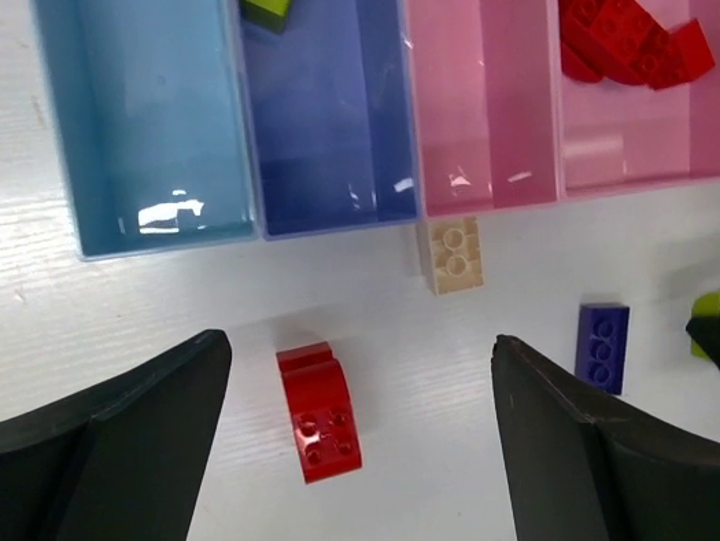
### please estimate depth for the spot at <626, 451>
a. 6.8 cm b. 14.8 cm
a

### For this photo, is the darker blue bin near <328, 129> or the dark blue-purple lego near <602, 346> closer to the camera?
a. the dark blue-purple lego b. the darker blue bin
b

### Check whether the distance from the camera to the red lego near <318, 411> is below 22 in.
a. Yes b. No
a

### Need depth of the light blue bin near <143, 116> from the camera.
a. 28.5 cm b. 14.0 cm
a

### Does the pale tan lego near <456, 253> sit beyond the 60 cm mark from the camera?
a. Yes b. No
b

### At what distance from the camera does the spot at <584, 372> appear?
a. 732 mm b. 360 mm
b

